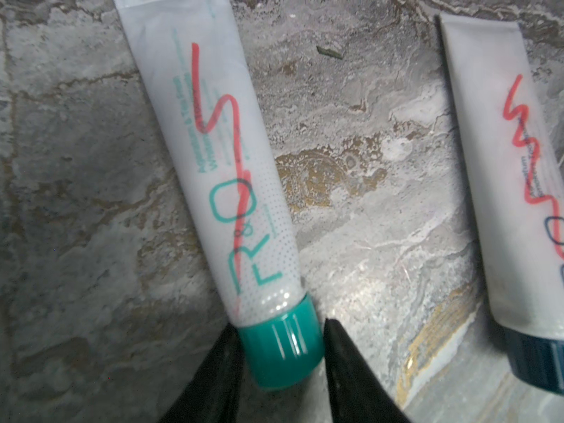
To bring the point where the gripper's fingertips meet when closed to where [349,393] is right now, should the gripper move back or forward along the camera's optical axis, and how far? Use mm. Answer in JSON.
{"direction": "back", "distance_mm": 28}

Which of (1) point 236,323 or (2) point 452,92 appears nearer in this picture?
(1) point 236,323

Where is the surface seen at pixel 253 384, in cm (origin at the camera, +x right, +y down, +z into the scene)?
(-1.2, 6.6, 9.8)

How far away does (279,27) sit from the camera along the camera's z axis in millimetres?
115

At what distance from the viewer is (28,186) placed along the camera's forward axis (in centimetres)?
9.6

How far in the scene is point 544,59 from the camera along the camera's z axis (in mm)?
134

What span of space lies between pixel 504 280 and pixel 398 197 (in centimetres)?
5.3

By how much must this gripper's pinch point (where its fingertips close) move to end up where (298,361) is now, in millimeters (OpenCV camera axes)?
(3, -2, -19)

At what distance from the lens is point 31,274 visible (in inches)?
3.70

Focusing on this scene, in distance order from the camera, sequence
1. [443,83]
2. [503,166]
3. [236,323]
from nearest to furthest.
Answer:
[236,323], [503,166], [443,83]

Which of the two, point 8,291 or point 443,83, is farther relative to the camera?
point 443,83

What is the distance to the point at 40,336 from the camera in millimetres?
92

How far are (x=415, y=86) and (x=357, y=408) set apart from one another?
135mm

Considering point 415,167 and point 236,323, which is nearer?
point 236,323

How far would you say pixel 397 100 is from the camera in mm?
119

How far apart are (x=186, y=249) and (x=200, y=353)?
40mm

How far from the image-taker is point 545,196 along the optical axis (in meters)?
0.10

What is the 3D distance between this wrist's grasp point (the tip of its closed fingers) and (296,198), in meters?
0.06

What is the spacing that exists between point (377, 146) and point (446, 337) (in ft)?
0.30

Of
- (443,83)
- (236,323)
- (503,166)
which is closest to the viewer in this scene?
(236,323)

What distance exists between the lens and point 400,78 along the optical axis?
0.396 ft

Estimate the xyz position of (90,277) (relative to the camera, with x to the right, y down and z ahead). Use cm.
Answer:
(-7.5, 2.4, 9.6)

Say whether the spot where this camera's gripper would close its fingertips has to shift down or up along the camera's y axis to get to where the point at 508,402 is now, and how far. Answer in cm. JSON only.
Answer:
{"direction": "down", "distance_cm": 3.6}

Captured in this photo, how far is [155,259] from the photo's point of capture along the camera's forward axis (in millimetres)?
99

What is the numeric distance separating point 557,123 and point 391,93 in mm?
103

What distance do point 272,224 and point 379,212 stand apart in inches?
2.21

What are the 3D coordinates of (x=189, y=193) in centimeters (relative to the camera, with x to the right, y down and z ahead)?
(-3.4, -0.6, 8.9)
